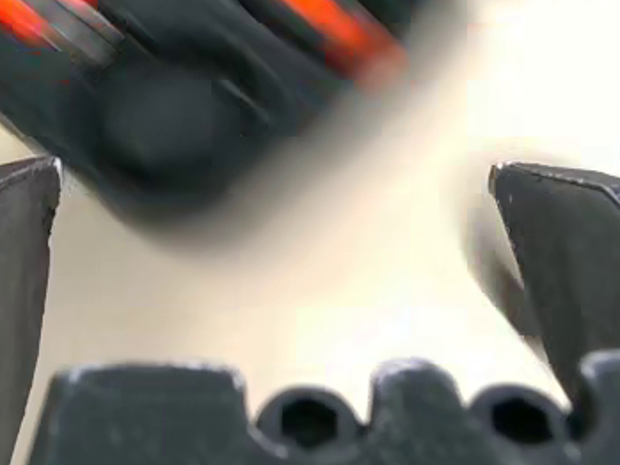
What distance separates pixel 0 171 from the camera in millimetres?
82

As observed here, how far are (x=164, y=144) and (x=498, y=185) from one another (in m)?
0.114

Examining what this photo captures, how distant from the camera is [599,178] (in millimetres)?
84

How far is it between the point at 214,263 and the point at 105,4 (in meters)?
0.089

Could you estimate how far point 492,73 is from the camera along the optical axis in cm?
23.9

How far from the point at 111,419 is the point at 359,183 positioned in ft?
0.559

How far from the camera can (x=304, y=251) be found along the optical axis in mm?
205

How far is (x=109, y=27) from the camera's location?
0.683 ft

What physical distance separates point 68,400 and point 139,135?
0.152 metres

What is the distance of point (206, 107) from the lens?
0.664 feet

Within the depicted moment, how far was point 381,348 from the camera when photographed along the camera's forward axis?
0.641 feet

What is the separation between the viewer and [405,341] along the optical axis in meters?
0.197

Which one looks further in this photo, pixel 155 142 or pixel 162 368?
pixel 155 142

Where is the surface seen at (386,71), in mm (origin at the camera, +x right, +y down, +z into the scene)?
(25, -53, 234)

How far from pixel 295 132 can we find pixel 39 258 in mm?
112

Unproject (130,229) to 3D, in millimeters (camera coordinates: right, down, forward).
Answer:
(-52, -1, 201)

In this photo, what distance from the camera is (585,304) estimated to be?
8.5 centimetres

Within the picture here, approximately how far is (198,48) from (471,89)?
9.1 centimetres

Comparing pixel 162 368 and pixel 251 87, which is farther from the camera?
pixel 251 87

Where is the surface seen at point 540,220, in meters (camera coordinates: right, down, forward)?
(0.029, -0.002, 0.094)
